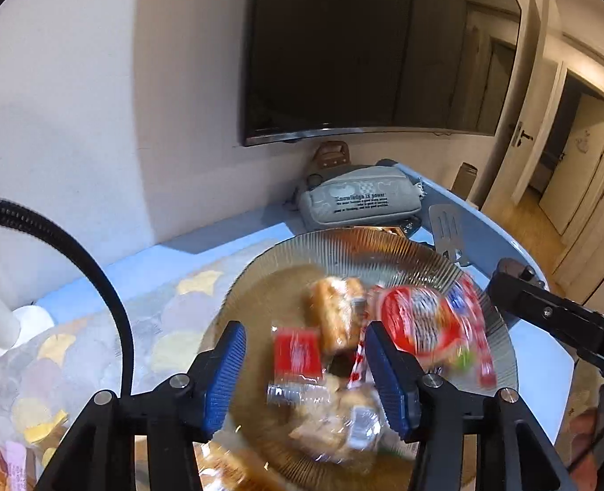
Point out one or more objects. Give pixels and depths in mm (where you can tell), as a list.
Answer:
- patterned cloth [91,369]: 187 mm
- grey pencil case [360,203]: 387 mm
- ribbed amber glass plate [357,245]
- red caramel biscuit packet [297,354]: 199 mm
- golden pastry pack [334,316]: 245 mm

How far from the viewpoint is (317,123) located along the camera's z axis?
10.91 inches

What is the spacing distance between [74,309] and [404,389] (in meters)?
0.357

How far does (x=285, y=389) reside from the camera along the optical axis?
174 mm

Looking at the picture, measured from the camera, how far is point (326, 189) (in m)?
0.380

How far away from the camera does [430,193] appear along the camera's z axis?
0.434m

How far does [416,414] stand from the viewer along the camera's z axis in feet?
0.205

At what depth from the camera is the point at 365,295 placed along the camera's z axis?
265 mm

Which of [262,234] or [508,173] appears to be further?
[508,173]

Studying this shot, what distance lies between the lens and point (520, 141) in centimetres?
102.1

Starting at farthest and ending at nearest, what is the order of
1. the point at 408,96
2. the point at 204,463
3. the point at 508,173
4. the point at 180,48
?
1. the point at 508,173
2. the point at 408,96
3. the point at 180,48
4. the point at 204,463

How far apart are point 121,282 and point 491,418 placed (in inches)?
14.73

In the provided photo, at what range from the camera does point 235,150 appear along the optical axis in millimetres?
350

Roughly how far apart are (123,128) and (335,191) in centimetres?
29.0

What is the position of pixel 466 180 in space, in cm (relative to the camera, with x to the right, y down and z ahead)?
(56.2, -22.8, 78.9)

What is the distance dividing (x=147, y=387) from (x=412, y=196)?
0.451 m

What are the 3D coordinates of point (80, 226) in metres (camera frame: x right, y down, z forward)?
(-0.272, -0.027, 0.254)

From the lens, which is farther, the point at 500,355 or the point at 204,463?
the point at 500,355
